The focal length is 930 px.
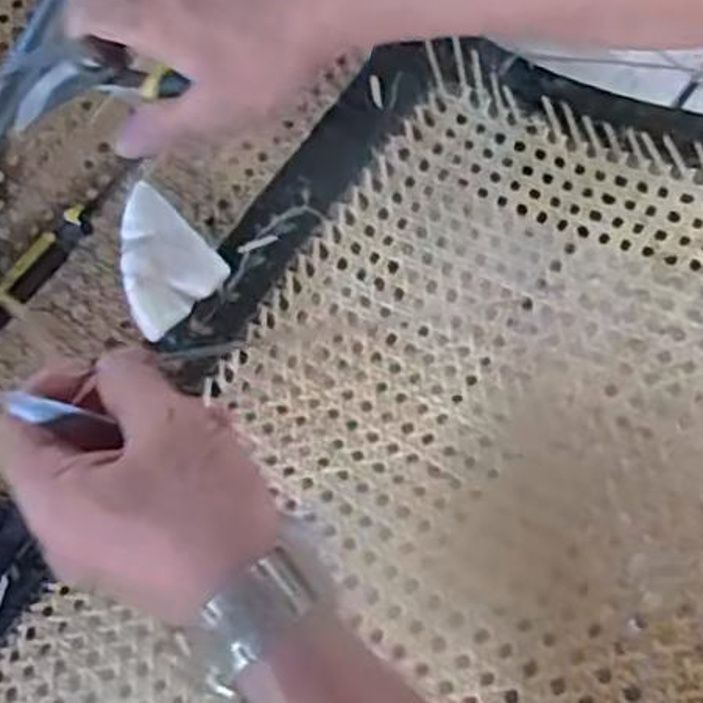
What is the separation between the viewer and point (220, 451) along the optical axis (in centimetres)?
33.6

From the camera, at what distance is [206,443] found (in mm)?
334

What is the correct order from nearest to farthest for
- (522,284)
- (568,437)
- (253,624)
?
(253,624) < (568,437) < (522,284)

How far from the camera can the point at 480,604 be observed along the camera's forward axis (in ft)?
1.338

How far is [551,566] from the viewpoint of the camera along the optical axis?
0.406 meters

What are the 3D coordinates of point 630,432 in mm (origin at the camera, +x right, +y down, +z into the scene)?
(120, 35, 421)

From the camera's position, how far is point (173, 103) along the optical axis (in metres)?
0.464

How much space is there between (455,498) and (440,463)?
19 millimetres

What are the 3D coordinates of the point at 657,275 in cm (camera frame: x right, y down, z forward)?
(14.5, -3.7, 46.0)

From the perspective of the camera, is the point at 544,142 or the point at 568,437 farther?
the point at 544,142

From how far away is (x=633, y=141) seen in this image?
51.5cm

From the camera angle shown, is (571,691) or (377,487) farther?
(377,487)

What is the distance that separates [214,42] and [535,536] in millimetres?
266

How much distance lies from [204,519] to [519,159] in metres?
0.308

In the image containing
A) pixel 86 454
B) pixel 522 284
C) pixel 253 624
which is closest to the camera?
pixel 253 624

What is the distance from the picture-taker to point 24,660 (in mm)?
457

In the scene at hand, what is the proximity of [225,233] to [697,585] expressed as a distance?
0.960 feet

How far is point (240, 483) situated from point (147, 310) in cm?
18.6

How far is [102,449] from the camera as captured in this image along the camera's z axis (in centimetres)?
34.5

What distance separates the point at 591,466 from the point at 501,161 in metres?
0.194

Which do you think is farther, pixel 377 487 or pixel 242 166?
pixel 242 166

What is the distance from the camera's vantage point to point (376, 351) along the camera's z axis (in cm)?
48.3

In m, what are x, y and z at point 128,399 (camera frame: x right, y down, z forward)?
(-0.087, 0.019, 0.358)
